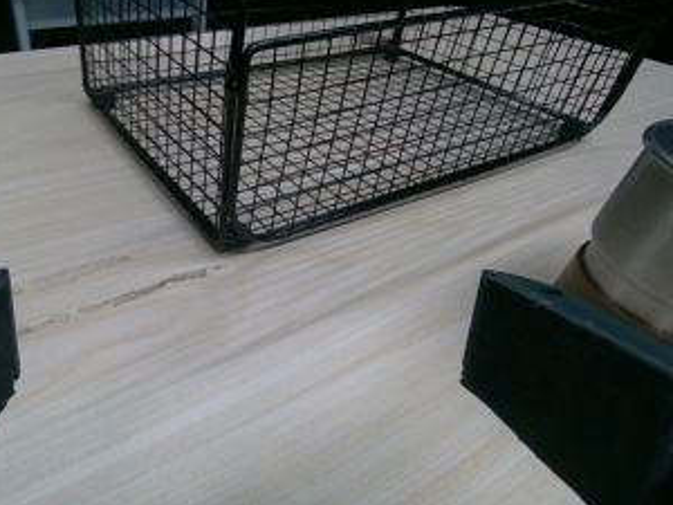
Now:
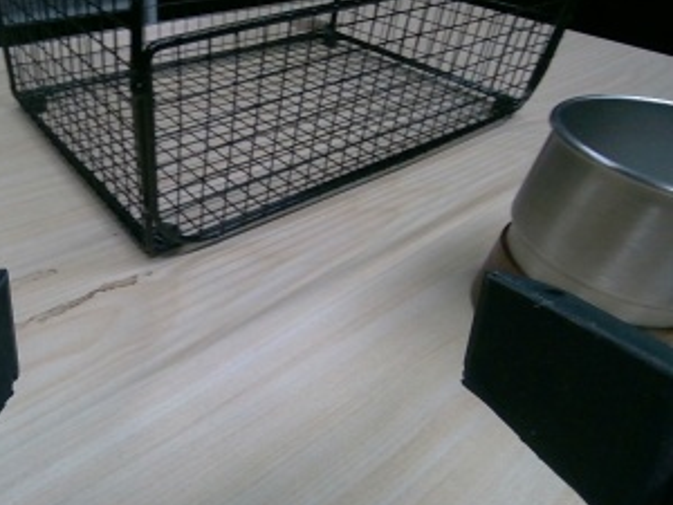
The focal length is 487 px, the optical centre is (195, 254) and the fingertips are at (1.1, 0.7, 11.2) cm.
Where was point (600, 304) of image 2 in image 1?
out of view
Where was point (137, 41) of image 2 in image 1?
[238, 42]
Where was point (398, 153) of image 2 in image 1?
[464, 169]
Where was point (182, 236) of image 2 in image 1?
[252, 234]
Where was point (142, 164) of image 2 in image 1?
[226, 161]
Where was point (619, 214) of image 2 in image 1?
out of view
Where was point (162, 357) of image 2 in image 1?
[233, 348]
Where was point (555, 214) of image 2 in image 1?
[643, 232]
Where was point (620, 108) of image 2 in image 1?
out of view
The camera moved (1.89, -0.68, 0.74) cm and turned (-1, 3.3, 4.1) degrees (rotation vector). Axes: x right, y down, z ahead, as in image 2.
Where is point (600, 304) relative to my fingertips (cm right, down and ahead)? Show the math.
Same point in image 1: out of view, so can't triangulate
Depth by eye ≈ 16.0 cm
Right of the camera ≈ 13.5 cm
Down from the camera ≈ 1.6 cm
From the fingertips = (right, down, depth) - fingertips = (13.5, 1.6, 16.0) - (1.1, 0.7, 11.2) = (12.4, 0.9, 4.8) cm
Would the fingertips close on that exact spot? no
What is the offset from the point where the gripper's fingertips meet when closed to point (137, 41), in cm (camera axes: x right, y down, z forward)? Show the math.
Same point in image 1: (238, 42)
Lens distortion: small
With the camera's turn undone = (238, 42) rotated by (1, -3.3, -4.1) degrees = (194, 31)
Parallax in x = 194 - 137 = 57 px
Pixels from centre = 194 - 195 = -1 px
Depth = (focal length · move right - pixels from centre · move ahead) / parallax = (487 · 1.89 - (-1) · 0.74) / 57 = (920.43 - (-0.74)) / 57 = 921.17 / 57 = 16.2 cm
Right of the camera = (x - centre x) · depth / focal length = (137 - 195) · 16.2 / 487 = -1.9 cm
Down from the camera = (y - centre y) · depth / focal length = (41 - 254) · 16.2 / 487 = -7.1 cm
From the fingertips = (right, down, depth) - fingertips = (-1.9, -7.1, 16.2) - (1.1, 0.7, 11.2) = (-3.0, -7.8, 5.0) cm
Would the fingertips close on that exact spot? no
